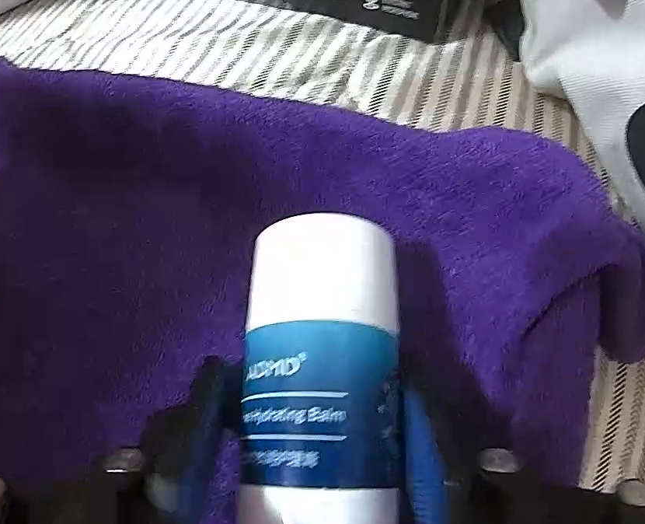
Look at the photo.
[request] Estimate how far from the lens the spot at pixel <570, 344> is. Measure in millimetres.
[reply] Approximately 100 millimetres.
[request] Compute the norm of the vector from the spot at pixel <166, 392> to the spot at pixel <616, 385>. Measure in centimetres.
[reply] Approximately 13.8 centimetres.
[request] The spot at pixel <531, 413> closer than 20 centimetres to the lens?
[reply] Yes.
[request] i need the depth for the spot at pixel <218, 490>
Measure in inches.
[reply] Approximately 4.5 inches.
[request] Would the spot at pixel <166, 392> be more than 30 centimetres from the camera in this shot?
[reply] No.
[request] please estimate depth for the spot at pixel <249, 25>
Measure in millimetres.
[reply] Approximately 199 millimetres.
